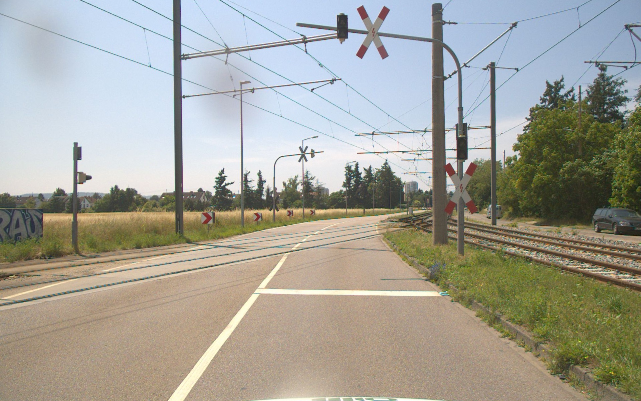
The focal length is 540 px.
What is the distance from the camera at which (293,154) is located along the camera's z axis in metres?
43.1

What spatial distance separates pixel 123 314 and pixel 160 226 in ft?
55.3

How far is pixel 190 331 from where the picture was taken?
6408mm

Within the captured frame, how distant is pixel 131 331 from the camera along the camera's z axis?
21.0ft

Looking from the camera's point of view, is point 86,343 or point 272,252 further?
point 272,252

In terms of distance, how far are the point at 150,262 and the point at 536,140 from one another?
43113 mm

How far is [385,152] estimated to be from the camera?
4522cm

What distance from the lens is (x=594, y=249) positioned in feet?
59.7

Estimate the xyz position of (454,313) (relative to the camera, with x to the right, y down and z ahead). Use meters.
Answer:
(1.81, 1.56, 7.58)

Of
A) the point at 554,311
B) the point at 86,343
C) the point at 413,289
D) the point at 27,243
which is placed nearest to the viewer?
the point at 86,343

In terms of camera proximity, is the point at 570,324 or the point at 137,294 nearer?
the point at 570,324

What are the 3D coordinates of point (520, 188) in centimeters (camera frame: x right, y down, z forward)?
(1853, -80, 5117)

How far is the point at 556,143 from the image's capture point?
157 feet

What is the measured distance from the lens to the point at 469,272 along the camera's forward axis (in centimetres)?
977

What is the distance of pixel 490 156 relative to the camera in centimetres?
4330

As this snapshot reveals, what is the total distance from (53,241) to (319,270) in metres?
12.0

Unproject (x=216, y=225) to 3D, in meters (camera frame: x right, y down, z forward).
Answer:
(-6.17, 1.53, 30.46)

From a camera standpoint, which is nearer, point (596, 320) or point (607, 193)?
point (596, 320)

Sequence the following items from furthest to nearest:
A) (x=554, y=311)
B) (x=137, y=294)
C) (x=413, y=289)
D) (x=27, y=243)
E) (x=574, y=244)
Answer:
(x=574, y=244), (x=27, y=243), (x=413, y=289), (x=137, y=294), (x=554, y=311)

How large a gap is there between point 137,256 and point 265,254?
3.91 metres

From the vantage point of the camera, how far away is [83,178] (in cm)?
1700

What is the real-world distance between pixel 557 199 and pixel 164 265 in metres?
41.1

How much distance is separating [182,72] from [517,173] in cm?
3488
